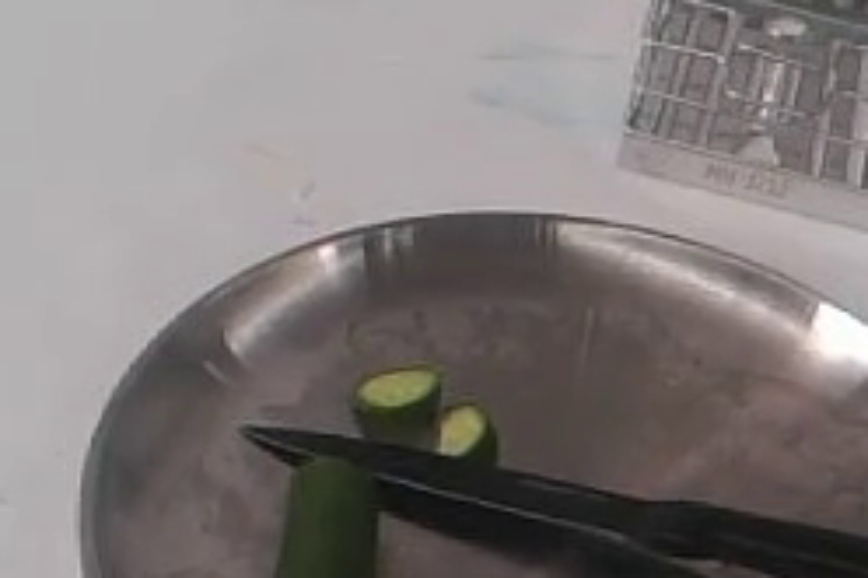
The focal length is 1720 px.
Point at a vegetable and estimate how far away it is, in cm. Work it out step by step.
Position in the image: (327, 558)
Edge pixels: (274, 567), (376, 567)
Span in the image = 376 - 274 = 102 px
Actual span ≈ 2.5 cm
Depth = focal length * actual span / span in the image = 1720 * 2.5 / 102 = 42.2 cm
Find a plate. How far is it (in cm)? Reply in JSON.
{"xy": [645, 366], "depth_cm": 52.7}
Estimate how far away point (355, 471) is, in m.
0.447
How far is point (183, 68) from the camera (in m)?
0.607
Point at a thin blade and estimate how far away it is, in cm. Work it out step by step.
Position in the image: (537, 499)
Edge pixels: (251, 441), (635, 518)
Span in the image = sqrt((635 - 251)^2 + (518 - 441)^2) = 392 px
Actual span ≈ 10.9 cm
Depth = focal length * actual span / span in the image = 1720 * 10.9 / 392 = 47.8 cm
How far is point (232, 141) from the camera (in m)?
0.580
